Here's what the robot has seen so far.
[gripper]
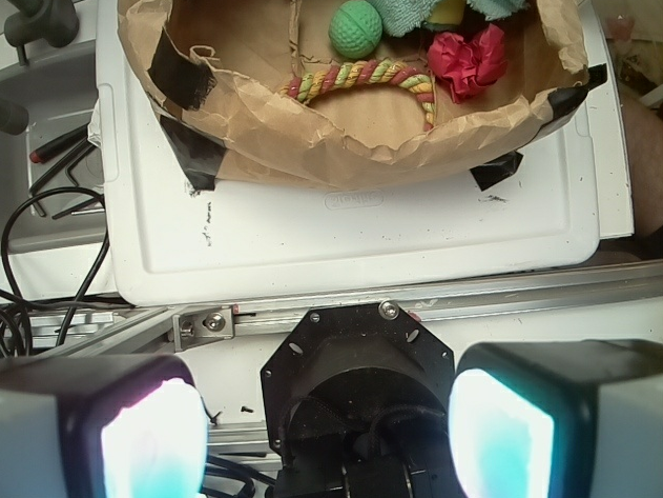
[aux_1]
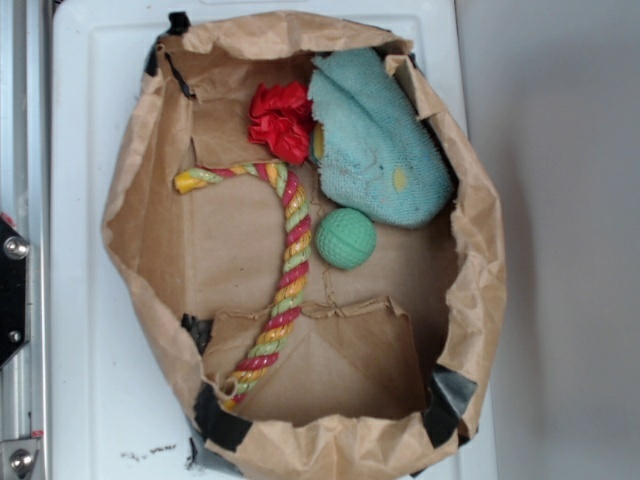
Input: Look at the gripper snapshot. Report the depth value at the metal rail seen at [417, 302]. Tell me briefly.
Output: The metal rail seen at [417, 302] sits about 29.8 centimetres away.
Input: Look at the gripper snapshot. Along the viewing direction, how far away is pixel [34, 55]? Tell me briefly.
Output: Maybe 31.2 centimetres.
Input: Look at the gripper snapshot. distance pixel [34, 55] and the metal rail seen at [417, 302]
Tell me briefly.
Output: My estimate is 45.2 centimetres.
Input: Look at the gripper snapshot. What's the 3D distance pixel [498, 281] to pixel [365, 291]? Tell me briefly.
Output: ~11.5 centimetres
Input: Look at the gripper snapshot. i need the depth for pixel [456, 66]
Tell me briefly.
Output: Looks like 25.2 centimetres.
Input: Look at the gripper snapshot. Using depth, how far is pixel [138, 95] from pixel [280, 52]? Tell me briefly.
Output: About 12.9 centimetres apart.
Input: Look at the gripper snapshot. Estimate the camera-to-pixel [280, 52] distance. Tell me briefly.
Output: It's about 28.3 centimetres away.
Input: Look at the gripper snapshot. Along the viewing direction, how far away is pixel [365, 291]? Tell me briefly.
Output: It's roughly 29.5 centimetres from the lens.
